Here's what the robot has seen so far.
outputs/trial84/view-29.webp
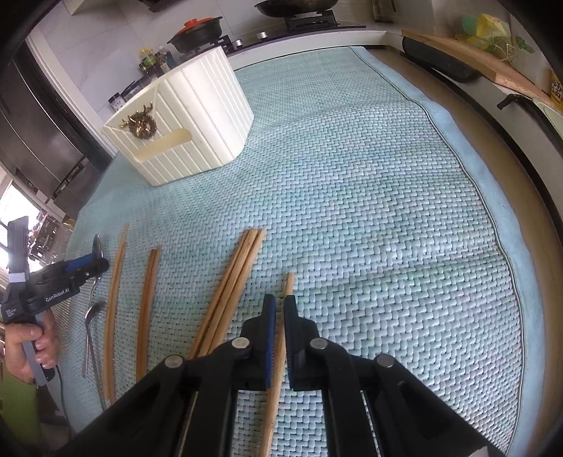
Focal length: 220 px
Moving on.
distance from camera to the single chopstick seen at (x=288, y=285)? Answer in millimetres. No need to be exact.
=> 147 mm
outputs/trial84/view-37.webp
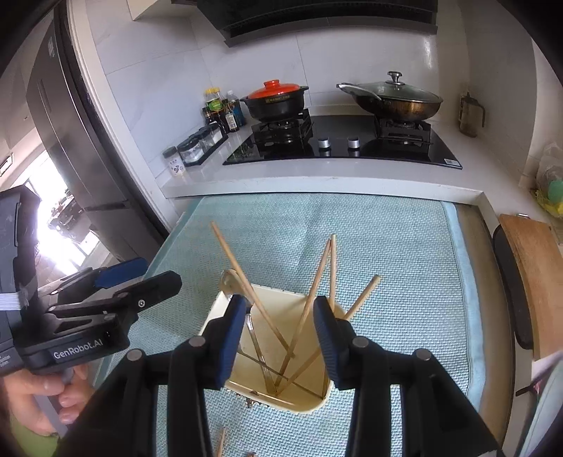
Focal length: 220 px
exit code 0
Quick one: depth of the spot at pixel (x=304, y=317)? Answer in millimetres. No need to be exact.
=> 236 mm
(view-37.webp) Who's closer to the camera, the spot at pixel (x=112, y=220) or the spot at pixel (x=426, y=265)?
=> the spot at pixel (x=426, y=265)
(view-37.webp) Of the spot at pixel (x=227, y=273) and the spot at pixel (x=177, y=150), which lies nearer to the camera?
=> the spot at pixel (x=227, y=273)
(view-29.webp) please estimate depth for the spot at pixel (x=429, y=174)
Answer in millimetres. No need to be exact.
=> 153 mm
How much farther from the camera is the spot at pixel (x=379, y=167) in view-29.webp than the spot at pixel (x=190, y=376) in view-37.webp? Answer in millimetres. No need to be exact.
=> 115 mm
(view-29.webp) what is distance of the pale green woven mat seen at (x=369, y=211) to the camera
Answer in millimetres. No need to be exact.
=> 156 mm
